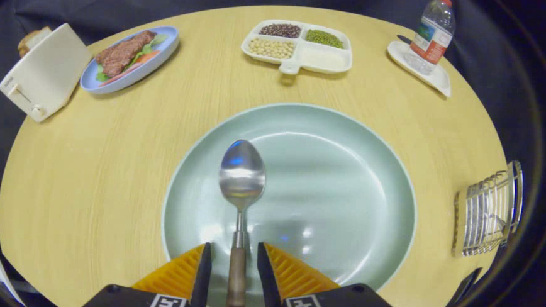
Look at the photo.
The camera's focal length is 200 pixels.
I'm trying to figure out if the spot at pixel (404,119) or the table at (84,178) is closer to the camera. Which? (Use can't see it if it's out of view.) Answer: the table at (84,178)
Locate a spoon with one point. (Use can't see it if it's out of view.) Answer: (240,204)
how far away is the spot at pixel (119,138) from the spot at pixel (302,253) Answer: 9.4 in
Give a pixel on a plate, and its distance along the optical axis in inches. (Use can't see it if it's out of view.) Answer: (336,134), 7.3 in
